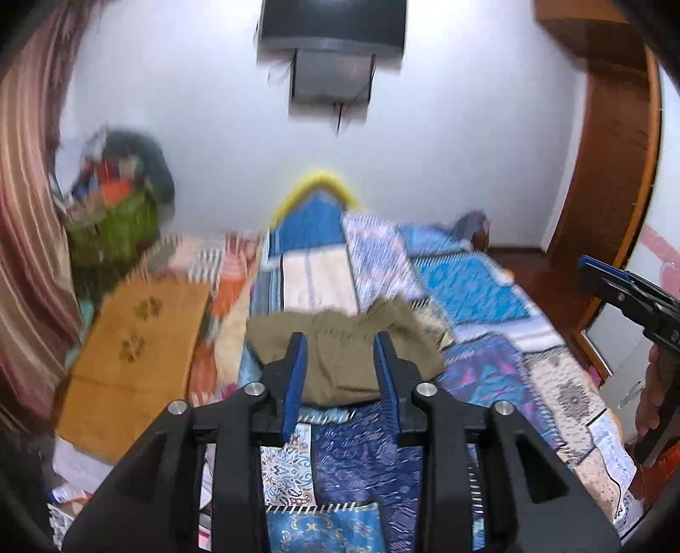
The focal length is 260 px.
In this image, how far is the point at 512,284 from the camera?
0.627 m

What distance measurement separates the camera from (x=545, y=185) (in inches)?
63.85

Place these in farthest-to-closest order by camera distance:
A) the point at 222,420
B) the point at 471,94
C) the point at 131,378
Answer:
the point at 471,94, the point at 131,378, the point at 222,420

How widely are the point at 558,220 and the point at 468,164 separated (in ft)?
3.974

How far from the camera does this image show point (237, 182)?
1318 millimetres

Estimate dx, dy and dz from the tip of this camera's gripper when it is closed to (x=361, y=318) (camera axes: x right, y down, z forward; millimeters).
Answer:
(39, 52, 372)

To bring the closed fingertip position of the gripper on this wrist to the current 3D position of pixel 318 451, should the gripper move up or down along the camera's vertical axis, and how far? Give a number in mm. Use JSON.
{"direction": "down", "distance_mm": 222}

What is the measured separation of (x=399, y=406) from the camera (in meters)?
0.074

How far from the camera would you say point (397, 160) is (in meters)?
1.400

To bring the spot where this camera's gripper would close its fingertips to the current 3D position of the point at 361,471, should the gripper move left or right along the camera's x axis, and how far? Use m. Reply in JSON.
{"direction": "right", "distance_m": 0.029}

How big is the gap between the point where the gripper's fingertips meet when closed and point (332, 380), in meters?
0.284

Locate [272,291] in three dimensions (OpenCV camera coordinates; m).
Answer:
(-0.161, 0.040, 0.596)

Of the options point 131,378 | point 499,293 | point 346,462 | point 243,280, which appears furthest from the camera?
point 243,280

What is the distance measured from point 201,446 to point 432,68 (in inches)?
66.06

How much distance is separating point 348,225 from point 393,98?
96.7 centimetres

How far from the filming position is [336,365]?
0.405 meters

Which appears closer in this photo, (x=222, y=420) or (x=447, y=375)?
(x=222, y=420)

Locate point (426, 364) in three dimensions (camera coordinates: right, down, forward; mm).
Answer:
(138, 147, 391)

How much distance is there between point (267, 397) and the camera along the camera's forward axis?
3.02 inches

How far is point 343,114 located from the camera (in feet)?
3.947

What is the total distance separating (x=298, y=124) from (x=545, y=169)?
1930 millimetres

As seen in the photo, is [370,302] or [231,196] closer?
[370,302]

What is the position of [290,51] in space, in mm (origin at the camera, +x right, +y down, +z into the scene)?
(-258, -1125, 946)

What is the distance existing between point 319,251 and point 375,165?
3.110 feet

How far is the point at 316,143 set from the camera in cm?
127.8

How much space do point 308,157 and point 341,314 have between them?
1100 millimetres

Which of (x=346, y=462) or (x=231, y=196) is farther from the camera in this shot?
(x=231, y=196)
